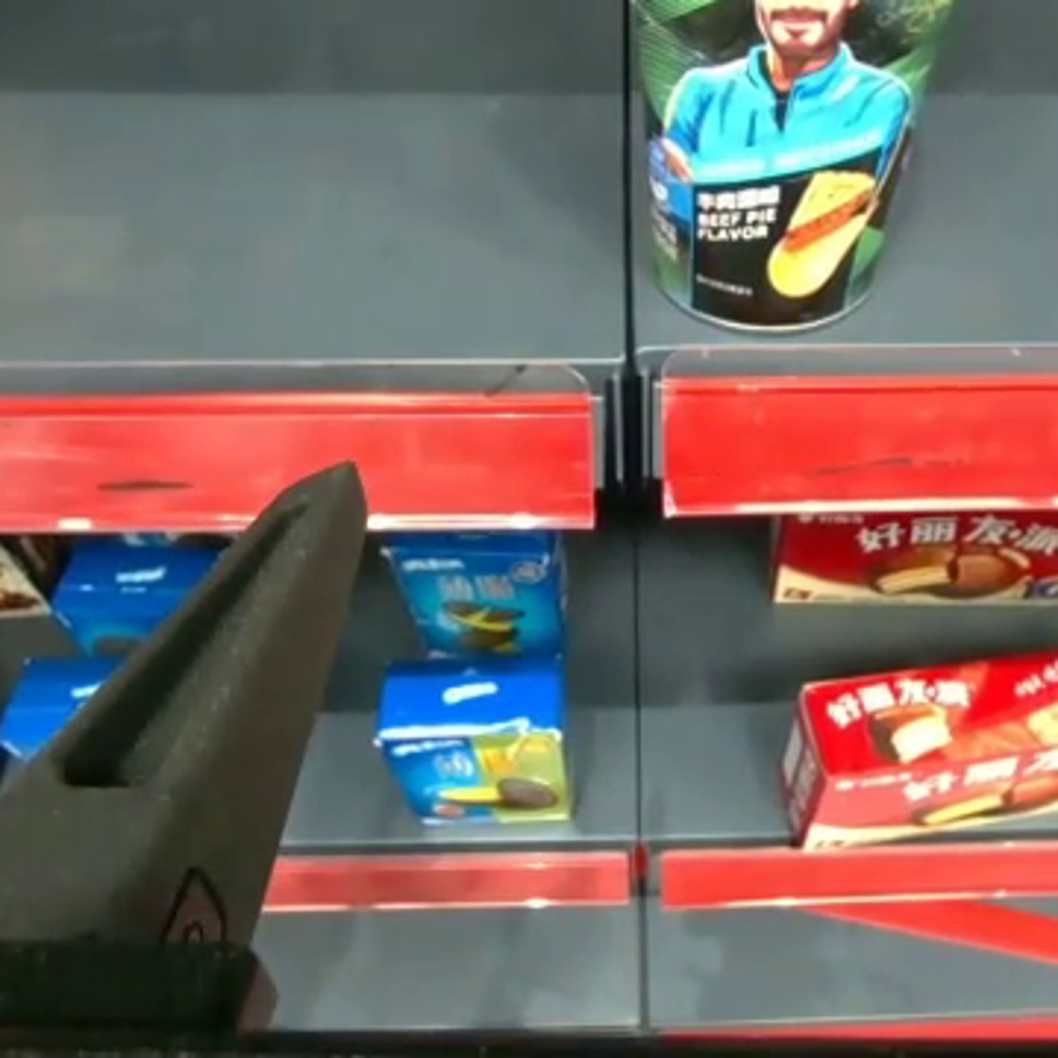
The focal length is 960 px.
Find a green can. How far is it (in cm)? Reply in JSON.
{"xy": [783, 77], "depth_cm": 20.4}
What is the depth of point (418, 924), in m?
0.618
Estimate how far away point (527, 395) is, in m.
0.256
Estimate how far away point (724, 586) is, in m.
0.633
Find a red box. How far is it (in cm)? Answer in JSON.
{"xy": [947, 747], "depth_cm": 48.3}
